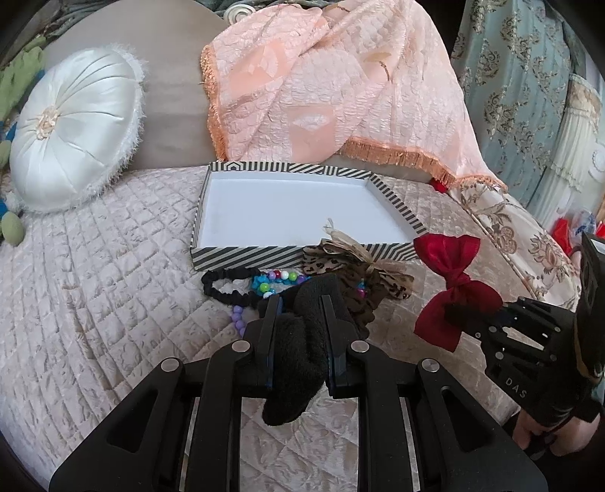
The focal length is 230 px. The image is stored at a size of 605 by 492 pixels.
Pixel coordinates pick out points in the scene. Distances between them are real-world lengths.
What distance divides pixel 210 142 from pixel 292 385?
52.1cm

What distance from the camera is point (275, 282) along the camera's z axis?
24.4 cm

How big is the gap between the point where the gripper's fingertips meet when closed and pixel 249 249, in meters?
0.123

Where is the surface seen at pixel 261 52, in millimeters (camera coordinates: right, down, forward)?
(-79, -403, 351)

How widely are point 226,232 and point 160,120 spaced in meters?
0.360

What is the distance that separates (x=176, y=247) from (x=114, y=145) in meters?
0.256

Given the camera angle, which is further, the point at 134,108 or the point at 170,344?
the point at 134,108

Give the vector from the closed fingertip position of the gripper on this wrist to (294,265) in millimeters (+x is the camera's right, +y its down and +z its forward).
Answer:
(-6, -15, 140)

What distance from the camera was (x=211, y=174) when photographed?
38.4cm

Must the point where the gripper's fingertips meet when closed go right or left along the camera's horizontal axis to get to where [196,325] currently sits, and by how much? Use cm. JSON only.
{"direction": "left", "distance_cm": 9.7}

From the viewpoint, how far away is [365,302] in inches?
8.83

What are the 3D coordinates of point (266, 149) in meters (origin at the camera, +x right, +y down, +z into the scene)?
(-0.073, -0.218, 0.480)

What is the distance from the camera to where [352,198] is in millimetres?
428

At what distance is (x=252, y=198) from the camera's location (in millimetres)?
369

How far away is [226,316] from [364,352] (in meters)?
0.170

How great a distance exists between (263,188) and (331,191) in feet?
0.426

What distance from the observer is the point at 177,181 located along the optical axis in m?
0.394

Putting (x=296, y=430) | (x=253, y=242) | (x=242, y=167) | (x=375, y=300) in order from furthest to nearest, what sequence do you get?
(x=242, y=167)
(x=253, y=242)
(x=375, y=300)
(x=296, y=430)

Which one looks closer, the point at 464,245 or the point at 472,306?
the point at 472,306

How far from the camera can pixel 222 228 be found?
11.94 inches

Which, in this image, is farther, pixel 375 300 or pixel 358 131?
pixel 358 131

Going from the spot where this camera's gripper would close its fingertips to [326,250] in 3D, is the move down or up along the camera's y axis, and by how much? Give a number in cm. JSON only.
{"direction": "up", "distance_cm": 3.3}

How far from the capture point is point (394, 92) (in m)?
0.441

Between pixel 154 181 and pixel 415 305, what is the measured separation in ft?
1.634

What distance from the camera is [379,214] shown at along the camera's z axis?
1.328 ft

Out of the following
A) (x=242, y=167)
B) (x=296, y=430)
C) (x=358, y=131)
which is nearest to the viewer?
(x=296, y=430)

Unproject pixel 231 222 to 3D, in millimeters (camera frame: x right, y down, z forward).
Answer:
(-95, -36, 316)
